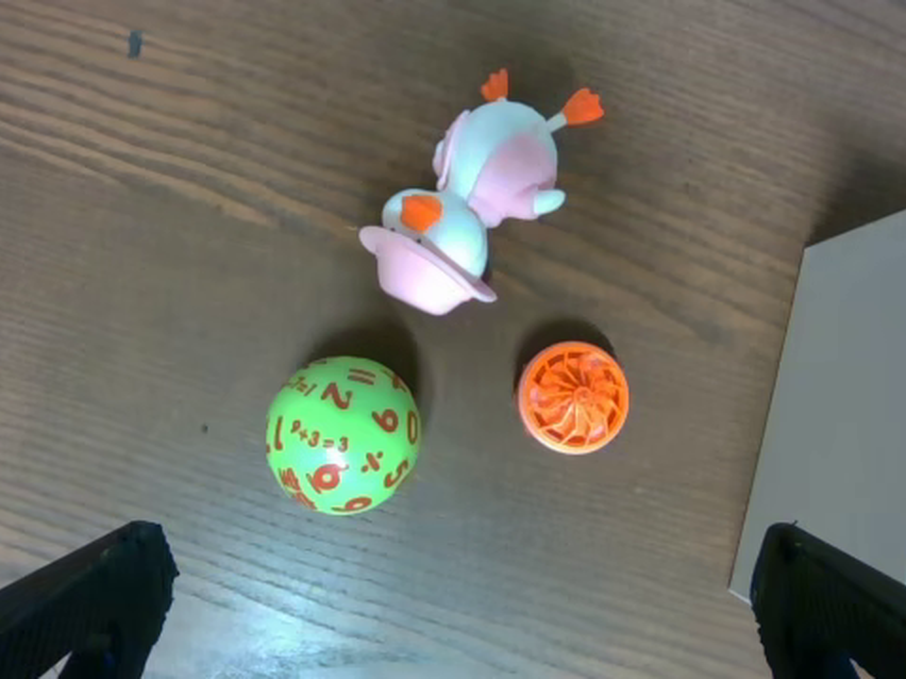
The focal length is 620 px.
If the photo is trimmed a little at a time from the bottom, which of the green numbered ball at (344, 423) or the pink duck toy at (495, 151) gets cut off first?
the green numbered ball
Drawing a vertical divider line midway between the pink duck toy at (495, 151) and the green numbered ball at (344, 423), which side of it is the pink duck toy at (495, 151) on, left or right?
right
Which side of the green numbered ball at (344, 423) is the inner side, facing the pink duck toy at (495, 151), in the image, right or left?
right
